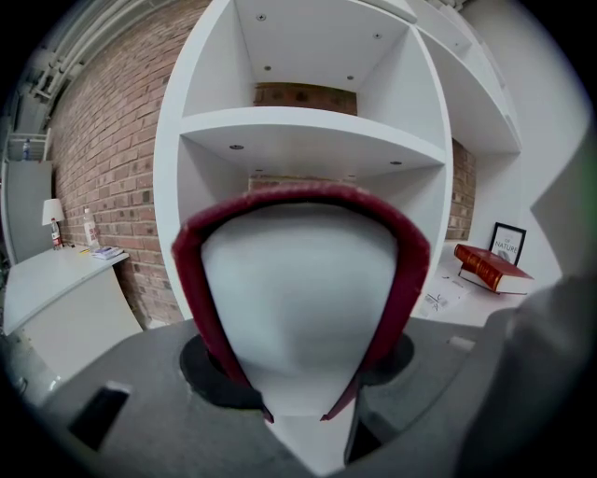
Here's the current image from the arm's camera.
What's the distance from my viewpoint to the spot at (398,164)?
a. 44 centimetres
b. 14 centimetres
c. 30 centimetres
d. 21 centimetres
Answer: b. 14 centimetres
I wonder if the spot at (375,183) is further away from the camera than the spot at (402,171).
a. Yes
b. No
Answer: a. Yes
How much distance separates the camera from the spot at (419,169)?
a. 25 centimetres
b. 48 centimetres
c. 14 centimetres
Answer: c. 14 centimetres
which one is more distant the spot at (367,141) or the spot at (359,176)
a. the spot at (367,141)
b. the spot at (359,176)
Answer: b. the spot at (359,176)
